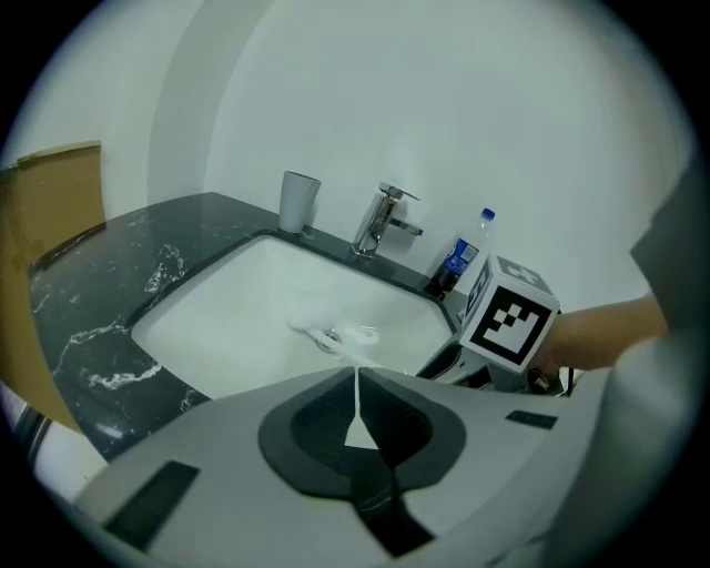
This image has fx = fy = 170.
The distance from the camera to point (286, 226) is thirty-six centimetres.
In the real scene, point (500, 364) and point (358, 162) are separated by forty-six centimetres, point to point.
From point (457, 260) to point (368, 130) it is thirty-nine centimetres.
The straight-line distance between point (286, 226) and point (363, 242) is eighteen centimetres.
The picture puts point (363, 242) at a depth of forty centimetres.
